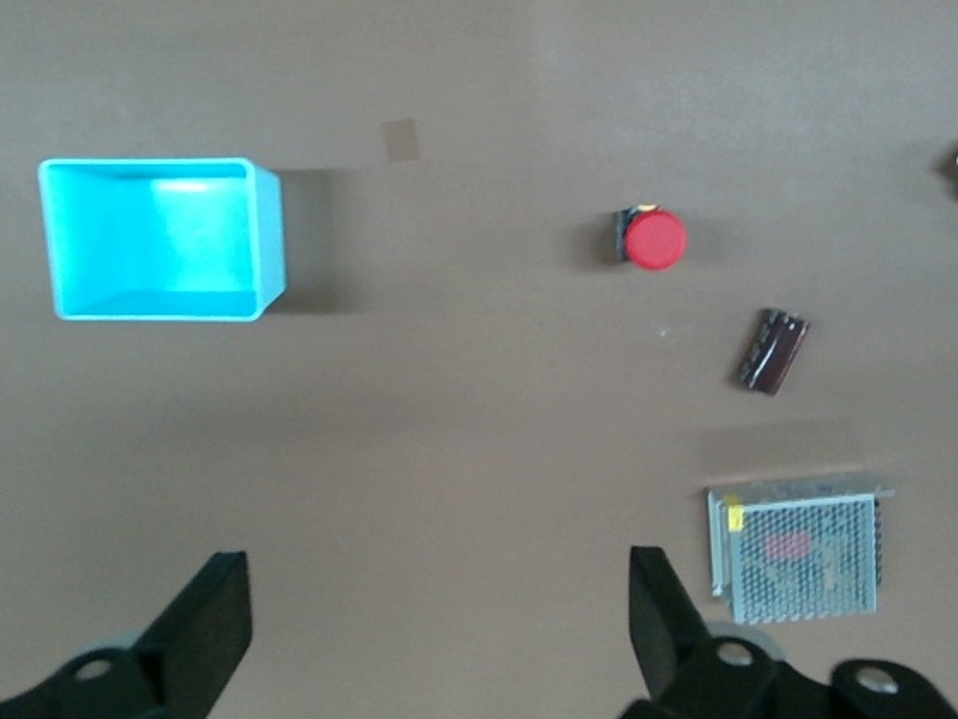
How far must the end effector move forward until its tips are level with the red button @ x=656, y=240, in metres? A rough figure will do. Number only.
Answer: 0.27
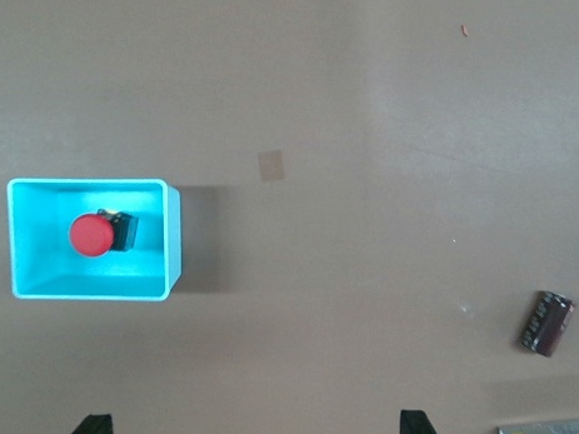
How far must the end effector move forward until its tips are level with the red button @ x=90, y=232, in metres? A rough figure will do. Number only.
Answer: 0.26
